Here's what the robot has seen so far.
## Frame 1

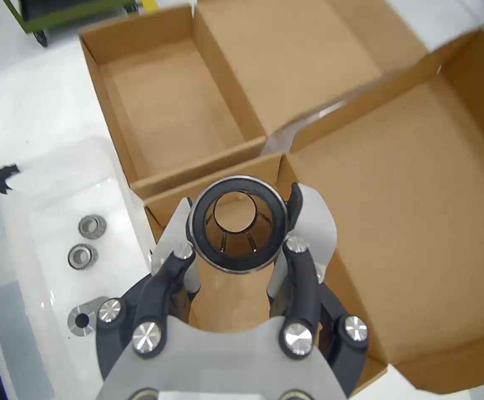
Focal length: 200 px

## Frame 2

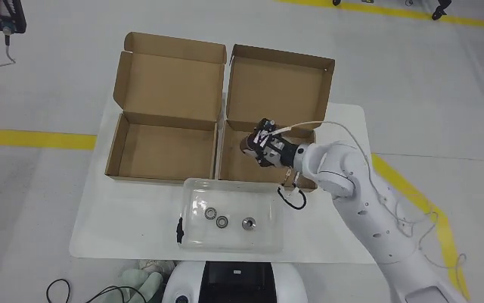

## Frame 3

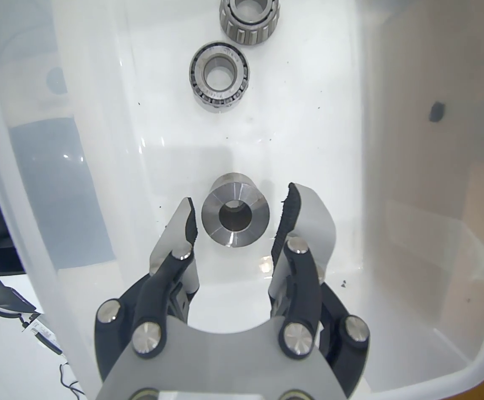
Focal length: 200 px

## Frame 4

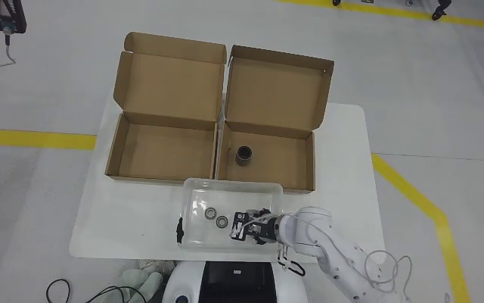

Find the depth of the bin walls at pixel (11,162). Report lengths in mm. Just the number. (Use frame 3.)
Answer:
59
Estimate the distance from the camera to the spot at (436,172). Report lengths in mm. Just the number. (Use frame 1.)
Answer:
228
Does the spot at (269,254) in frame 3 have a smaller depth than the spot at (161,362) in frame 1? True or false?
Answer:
False
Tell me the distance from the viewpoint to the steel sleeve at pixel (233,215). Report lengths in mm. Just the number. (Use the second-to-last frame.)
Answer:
118
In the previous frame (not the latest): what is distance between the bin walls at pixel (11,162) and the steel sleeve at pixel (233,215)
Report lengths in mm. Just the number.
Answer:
95
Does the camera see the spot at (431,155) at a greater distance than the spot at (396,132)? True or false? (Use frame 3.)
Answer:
False
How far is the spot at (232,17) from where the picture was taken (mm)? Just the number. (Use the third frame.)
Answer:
118
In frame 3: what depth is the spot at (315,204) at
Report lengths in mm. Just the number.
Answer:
103
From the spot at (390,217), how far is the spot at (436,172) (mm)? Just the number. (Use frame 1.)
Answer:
71
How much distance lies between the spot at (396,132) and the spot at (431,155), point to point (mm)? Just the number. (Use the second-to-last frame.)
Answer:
28
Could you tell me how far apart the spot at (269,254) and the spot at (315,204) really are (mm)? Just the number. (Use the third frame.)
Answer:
85
